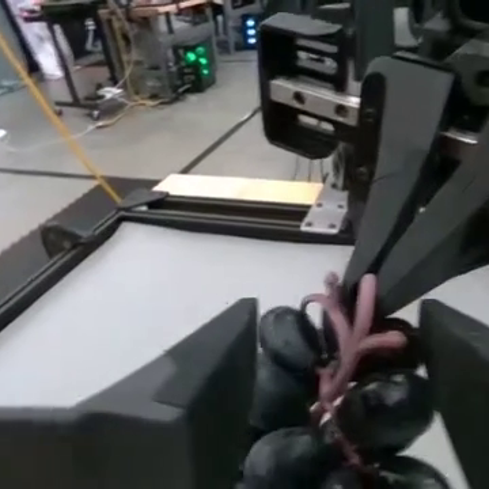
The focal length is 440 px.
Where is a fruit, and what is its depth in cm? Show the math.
Position in the image: (382, 416)
Edges: (334, 422), (431, 406)
Span in pixels = sqrt((431 - 334)^2 + (422 - 406)^2) = 98 px
True span ≈ 2.3 cm
Distance = focal length * true span / span in pixels = 440 * 2.3 / 98 = 10.3 cm
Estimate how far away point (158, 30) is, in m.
4.39
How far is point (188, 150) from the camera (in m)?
3.25
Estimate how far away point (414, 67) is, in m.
0.14
